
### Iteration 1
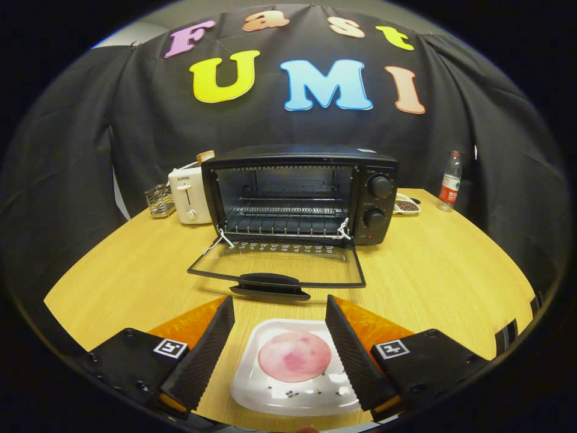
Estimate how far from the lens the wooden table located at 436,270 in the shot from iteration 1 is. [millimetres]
261

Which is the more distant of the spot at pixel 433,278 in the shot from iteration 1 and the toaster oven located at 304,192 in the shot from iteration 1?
toaster oven located at 304,192 in the shot from iteration 1


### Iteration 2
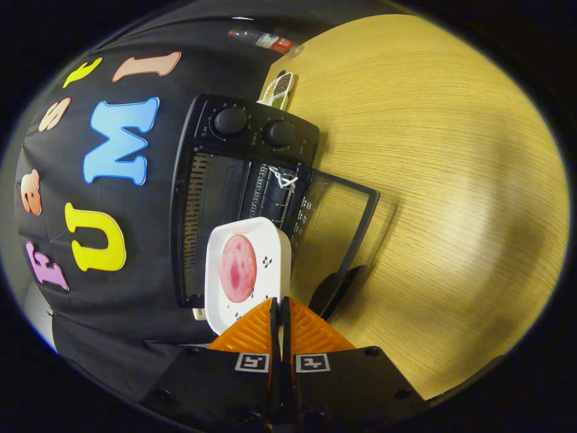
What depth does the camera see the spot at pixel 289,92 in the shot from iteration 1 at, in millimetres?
600

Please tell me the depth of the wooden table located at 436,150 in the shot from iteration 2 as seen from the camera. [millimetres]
128


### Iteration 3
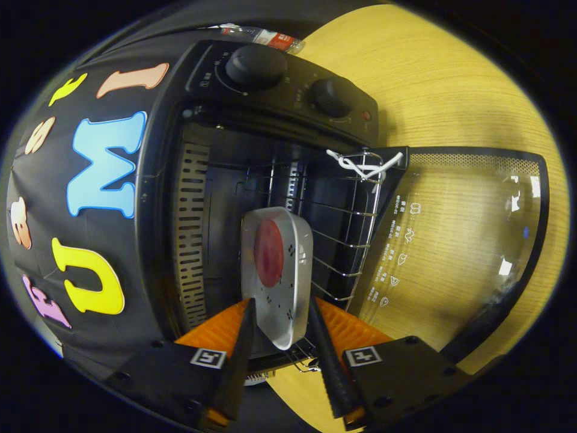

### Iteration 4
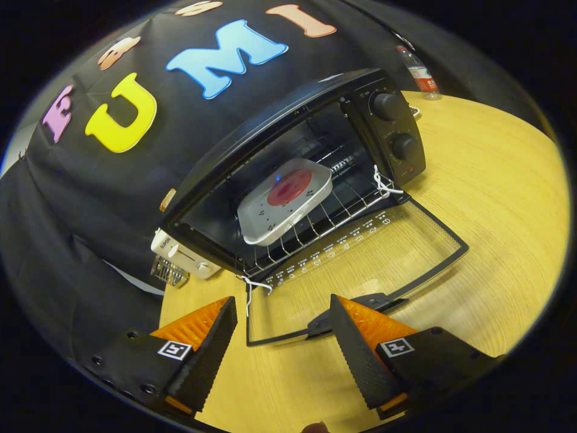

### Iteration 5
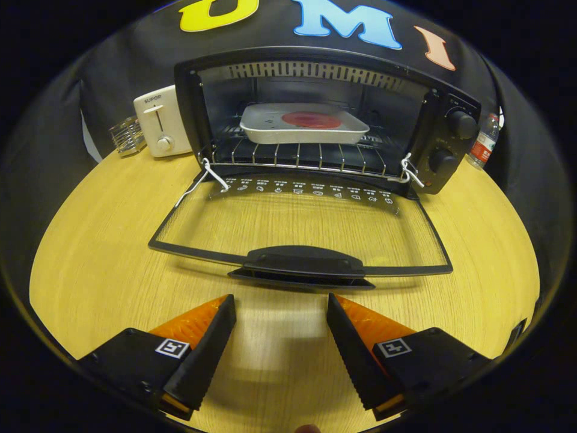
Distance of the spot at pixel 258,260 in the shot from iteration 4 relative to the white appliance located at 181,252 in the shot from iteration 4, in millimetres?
162


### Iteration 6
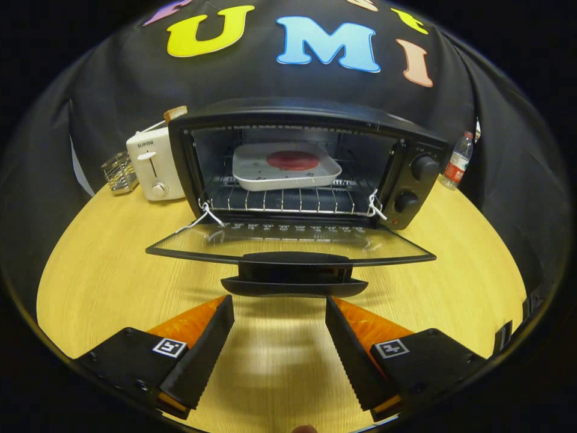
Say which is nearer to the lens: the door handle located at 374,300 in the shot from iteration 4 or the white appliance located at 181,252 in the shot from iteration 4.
door handle

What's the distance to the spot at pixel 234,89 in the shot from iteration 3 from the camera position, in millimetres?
76

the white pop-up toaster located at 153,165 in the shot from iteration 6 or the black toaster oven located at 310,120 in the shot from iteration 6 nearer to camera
black toaster oven

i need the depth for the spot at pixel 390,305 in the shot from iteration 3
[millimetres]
132

